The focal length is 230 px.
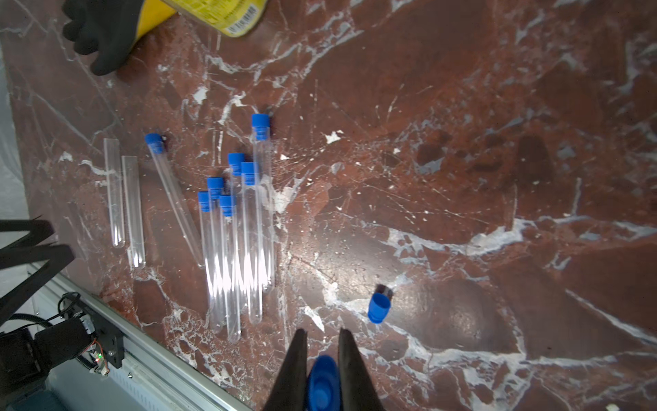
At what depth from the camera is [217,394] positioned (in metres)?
0.31

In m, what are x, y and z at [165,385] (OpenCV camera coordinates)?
(-0.246, 0.264, 0.365)

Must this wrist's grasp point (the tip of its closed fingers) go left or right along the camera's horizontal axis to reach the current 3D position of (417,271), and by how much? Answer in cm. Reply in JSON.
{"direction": "right", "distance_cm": 7.4}

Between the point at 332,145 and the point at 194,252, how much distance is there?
0.702 feet

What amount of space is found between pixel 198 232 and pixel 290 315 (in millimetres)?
142

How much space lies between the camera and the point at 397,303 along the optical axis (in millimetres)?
188

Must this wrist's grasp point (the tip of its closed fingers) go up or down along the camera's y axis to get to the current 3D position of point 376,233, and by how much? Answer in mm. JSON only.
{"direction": "up", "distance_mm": 31}

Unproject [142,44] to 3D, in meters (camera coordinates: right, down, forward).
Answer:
(-0.207, -0.177, 0.269)

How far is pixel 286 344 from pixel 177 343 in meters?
0.20

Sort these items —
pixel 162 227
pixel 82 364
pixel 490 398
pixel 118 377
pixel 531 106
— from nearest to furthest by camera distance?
pixel 531 106 < pixel 490 398 < pixel 162 227 < pixel 118 377 < pixel 82 364

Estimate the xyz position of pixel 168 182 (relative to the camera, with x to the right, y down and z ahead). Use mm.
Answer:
(-183, -28, 278)

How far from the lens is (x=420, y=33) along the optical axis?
0.15 meters

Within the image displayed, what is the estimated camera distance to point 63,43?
342mm

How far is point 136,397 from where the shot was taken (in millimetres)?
407

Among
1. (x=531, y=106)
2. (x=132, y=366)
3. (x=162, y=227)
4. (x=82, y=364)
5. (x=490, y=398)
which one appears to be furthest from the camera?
(x=82, y=364)

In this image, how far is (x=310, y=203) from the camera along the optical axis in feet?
0.68

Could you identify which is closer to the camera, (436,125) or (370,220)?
(436,125)

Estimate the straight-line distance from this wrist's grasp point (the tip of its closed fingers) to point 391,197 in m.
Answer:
0.11

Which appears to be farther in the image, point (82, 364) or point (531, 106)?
point (82, 364)

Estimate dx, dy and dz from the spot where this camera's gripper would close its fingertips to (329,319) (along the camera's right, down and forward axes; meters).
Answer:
(0.008, 0.048, 0.122)

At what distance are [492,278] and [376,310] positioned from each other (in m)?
0.08

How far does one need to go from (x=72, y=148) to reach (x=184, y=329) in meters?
0.34

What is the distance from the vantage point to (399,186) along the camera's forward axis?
0.569ft

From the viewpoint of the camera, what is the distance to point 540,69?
0.13 metres

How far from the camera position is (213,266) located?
0.893 ft

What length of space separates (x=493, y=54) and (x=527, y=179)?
2.88 inches

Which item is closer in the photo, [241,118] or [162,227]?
[241,118]
